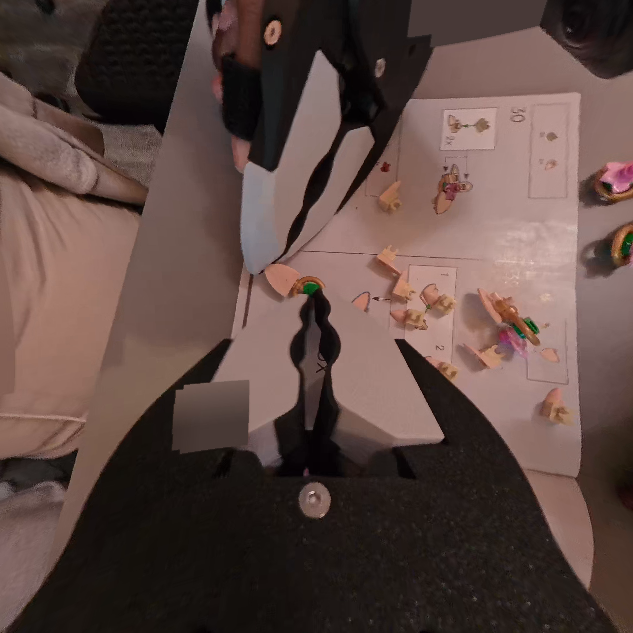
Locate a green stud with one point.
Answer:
(310,288)

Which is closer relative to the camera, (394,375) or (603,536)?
(394,375)

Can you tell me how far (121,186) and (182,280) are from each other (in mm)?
200

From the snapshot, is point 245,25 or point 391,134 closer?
point 245,25

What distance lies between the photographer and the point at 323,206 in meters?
0.138

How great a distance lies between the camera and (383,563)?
0.042 meters

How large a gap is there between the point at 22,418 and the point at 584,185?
409 millimetres

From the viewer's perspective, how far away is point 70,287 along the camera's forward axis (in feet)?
0.706

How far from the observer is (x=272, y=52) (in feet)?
0.272

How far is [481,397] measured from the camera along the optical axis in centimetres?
13.2

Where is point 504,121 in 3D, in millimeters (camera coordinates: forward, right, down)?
(149, 106, -110)

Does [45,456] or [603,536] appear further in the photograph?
[45,456]

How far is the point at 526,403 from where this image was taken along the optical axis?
0.421 feet

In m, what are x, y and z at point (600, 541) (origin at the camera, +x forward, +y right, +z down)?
(0.116, 0.124, 0.099)

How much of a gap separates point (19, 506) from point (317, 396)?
26.3cm

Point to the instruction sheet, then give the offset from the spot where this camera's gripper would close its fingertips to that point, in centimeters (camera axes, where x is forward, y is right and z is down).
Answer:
(513, 239), offset (-0.3, 10.6, -3.0)

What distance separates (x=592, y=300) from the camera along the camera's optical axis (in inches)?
5.13

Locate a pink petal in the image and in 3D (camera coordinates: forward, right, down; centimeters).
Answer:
(281,278), at (14.8, -2.0, -2.1)

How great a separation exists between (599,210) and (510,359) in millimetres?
89

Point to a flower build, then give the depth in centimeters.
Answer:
(513, 325), 12.7 centimeters

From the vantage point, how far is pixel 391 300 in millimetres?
146
